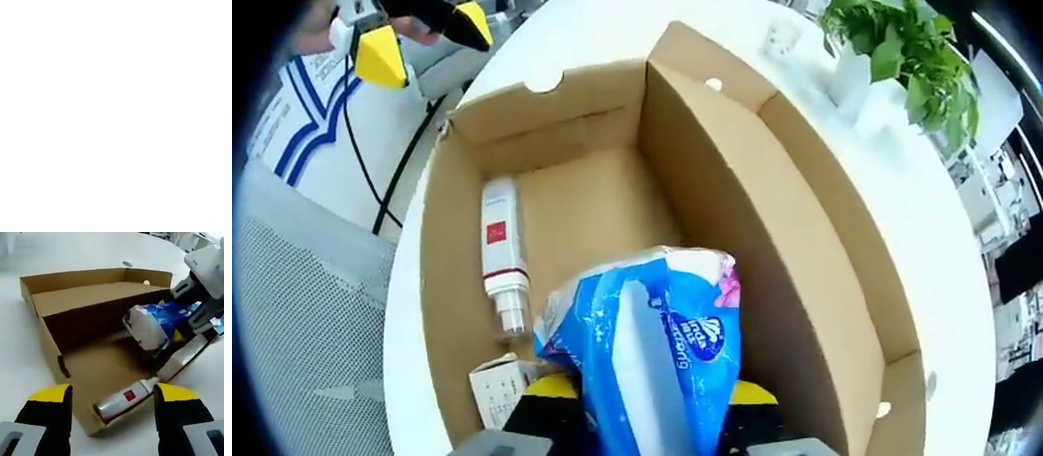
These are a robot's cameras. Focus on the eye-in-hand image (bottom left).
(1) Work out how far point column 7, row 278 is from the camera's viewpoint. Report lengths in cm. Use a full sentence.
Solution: By my estimate, point column 7, row 278 is 35.2 cm from the camera.
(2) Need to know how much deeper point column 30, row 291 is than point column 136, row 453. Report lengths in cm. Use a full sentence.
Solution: Relative to point column 136, row 453, point column 30, row 291 is further back by 9.7 cm.
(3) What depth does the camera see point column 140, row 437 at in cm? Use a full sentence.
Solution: Looking through the camera, point column 140, row 437 is about 22.9 cm away.
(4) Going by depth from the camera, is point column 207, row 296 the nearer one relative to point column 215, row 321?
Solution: yes
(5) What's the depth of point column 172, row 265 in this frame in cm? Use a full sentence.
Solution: Along the camera's viewing axis, point column 172, row 265 is 72.4 cm out.
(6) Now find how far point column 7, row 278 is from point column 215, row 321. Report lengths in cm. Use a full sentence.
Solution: Point column 215, row 321 and point column 7, row 278 sit about 60.2 cm from each other.
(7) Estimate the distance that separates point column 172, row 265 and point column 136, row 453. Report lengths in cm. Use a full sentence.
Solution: The straight-line distance between point column 172, row 265 and point column 136, row 453 is 79.2 cm.
